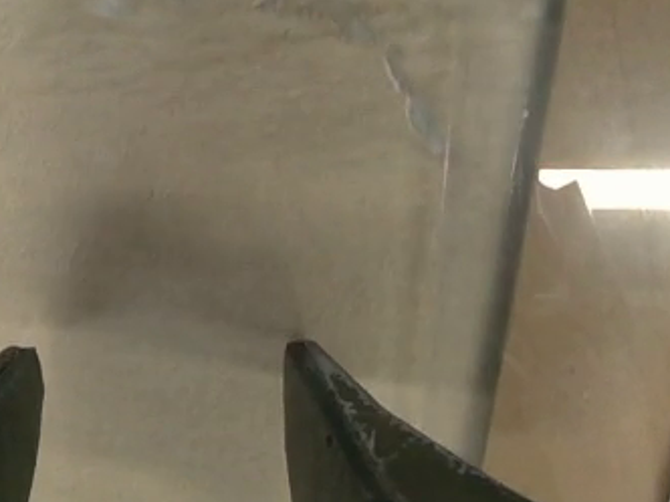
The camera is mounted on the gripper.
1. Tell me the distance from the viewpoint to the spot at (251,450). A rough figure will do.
0.16 metres
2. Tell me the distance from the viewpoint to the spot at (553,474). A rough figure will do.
0.16 metres
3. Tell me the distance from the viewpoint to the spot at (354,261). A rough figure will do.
0.14 metres
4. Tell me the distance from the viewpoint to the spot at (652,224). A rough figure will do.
0.13 metres
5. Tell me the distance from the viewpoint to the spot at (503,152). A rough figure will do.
0.13 metres
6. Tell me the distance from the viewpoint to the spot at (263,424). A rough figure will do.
0.16 metres
